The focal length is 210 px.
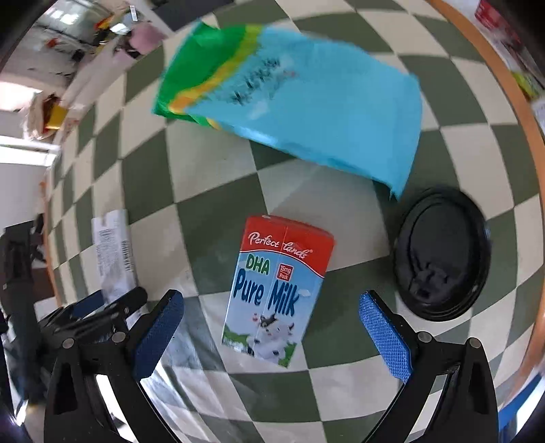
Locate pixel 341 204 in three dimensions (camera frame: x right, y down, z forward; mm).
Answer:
(48, -18, 136)

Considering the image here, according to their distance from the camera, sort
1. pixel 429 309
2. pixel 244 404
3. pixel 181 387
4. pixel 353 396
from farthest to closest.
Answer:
pixel 181 387 > pixel 244 404 > pixel 353 396 > pixel 429 309

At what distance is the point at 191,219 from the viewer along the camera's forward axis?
16.3 cm

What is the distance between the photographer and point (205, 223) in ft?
0.525

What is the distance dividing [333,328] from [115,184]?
0.873ft

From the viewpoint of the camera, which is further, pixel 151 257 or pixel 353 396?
pixel 151 257

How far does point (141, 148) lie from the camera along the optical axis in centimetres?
17.7

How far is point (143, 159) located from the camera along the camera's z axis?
177mm

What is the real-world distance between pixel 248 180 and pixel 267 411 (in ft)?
0.724

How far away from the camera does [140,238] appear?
182mm

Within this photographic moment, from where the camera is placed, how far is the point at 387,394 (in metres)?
0.125

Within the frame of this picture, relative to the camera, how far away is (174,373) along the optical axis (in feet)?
0.599

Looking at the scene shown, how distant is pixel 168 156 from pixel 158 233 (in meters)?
0.073

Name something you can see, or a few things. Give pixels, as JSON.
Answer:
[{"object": "black lid", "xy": [443, 252]}, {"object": "Pure Milk carton", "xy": [276, 286]}]

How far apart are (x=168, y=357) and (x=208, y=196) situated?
0.182 metres

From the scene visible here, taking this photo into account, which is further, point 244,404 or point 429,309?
point 244,404

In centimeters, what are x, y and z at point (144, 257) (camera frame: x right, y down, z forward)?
(-12.6, 2.6, 18.1)

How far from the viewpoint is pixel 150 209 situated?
17.6 cm
